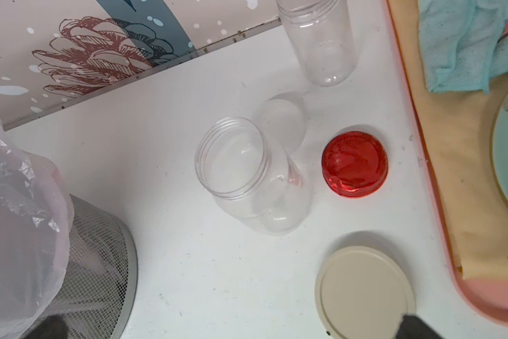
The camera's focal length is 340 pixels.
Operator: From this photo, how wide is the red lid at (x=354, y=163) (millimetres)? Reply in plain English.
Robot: 61 mm, roughly.
